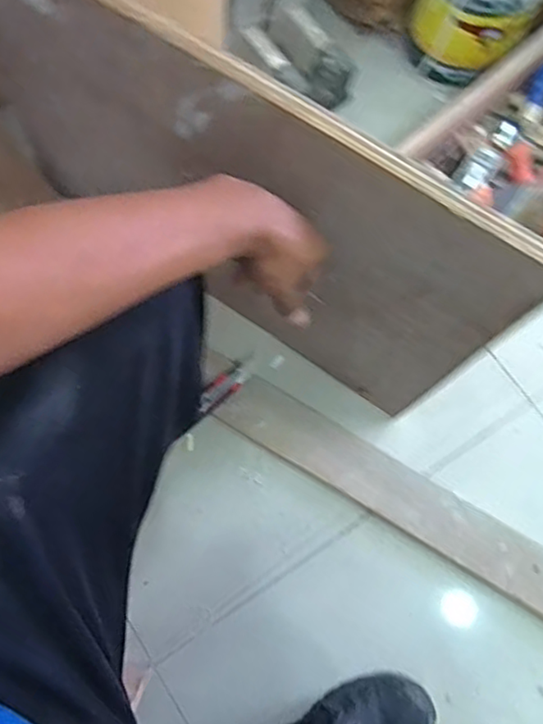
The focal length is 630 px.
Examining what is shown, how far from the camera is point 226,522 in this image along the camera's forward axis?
0.810 m

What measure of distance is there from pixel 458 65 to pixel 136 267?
792 millimetres

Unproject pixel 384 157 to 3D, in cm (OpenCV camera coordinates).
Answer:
(8.4, -15.5, 48.9)

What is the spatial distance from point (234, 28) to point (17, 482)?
767 millimetres

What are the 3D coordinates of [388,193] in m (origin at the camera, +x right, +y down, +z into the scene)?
(0.090, -0.132, 0.506)

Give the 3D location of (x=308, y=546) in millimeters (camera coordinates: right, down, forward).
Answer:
(45, 236, 816)

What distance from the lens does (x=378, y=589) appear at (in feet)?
2.688

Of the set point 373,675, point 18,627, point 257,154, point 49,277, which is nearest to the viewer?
point 49,277

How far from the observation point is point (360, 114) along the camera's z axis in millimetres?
1053

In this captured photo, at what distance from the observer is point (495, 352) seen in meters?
0.878

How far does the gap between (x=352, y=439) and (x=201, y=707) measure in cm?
36.8

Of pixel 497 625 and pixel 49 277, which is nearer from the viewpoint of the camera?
pixel 49 277

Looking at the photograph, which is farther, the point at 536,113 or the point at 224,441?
the point at 536,113

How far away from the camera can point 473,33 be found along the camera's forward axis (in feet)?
2.985

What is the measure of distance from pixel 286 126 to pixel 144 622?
0.591 meters

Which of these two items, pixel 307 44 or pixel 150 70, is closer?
pixel 150 70

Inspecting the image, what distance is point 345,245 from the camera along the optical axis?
1.917 feet

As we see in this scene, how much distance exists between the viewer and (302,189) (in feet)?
1.824

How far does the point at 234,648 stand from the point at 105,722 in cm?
37.5

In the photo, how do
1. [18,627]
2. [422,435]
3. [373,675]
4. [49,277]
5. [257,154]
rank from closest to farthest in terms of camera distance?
[49,277] < [18,627] < [257,154] < [373,675] < [422,435]

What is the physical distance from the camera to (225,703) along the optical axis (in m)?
0.747

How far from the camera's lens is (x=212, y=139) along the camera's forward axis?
0.574 m

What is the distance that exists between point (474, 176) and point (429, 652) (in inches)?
22.81
